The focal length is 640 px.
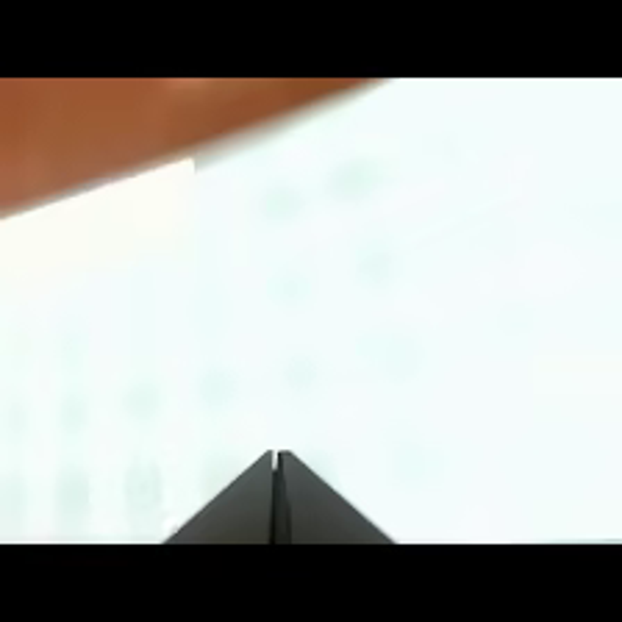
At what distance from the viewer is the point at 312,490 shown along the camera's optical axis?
0.160 metres

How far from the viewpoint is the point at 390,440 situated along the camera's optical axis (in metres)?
0.455

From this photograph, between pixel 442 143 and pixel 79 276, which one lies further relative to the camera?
pixel 79 276

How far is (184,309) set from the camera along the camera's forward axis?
1.830 feet

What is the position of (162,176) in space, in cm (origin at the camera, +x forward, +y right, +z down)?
(60.1, -10.2, -16.0)

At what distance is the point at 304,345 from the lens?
19.66 inches

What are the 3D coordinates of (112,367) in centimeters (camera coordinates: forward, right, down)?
(58.2, -14.4, 2.0)

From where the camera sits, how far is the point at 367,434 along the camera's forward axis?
46.3cm

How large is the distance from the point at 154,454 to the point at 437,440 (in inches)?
9.41

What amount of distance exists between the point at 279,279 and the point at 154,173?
18.2 cm

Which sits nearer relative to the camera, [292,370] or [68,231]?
[292,370]

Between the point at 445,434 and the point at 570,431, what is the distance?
7.8 centimetres

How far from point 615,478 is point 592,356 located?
0.076 meters

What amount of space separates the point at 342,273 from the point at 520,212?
0.134 metres

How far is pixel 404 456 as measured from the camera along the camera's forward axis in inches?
17.65

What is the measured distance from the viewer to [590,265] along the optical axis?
1.364 feet

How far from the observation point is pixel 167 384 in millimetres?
550

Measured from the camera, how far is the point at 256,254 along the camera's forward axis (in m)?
0.536

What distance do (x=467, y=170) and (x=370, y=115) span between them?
0.316ft

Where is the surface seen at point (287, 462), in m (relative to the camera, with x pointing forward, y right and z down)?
(0.183, 0.005, 0.034)
